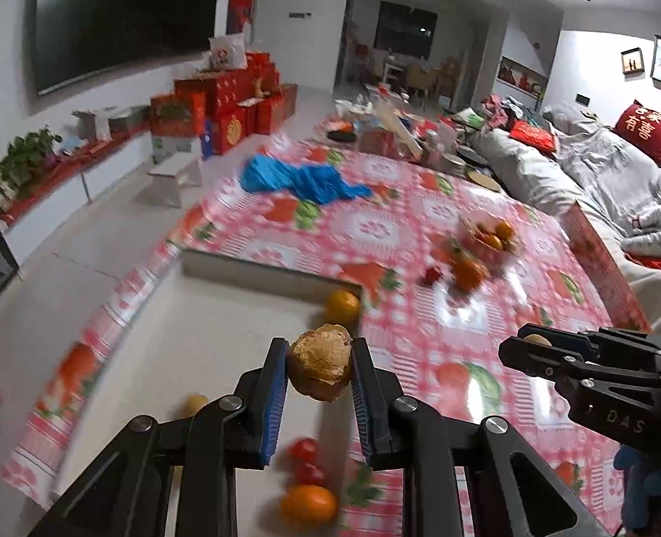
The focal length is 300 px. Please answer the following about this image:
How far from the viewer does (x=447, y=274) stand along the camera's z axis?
0.399 metres

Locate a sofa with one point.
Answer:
(583, 172)

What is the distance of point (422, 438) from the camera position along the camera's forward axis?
6.3 centimetres

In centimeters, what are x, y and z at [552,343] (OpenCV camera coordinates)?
(14.2, 4.7, 14.8)

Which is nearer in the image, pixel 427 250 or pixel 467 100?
pixel 427 250

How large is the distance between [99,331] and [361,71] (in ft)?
18.619

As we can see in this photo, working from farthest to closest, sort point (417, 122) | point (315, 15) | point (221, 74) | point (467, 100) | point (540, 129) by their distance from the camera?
point (467, 100), point (315, 15), point (540, 129), point (221, 74), point (417, 122)

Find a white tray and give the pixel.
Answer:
(220, 327)

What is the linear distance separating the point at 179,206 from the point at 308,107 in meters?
2.454

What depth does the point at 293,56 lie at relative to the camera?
3.746 metres

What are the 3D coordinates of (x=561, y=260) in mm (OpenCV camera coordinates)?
(487, -18, 493)

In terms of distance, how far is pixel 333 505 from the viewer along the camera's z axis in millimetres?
153

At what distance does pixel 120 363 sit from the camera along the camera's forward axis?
21.0cm

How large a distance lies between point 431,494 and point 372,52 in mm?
5817

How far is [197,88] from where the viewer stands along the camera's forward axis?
1.566m

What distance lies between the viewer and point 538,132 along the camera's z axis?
1848 mm

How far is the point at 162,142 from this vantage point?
160.4 cm

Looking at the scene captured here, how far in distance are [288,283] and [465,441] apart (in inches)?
10.40

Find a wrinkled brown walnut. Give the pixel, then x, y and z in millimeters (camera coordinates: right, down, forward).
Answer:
(320,373), at (-3, 37, 103)

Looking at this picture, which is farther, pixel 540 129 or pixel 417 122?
pixel 540 129
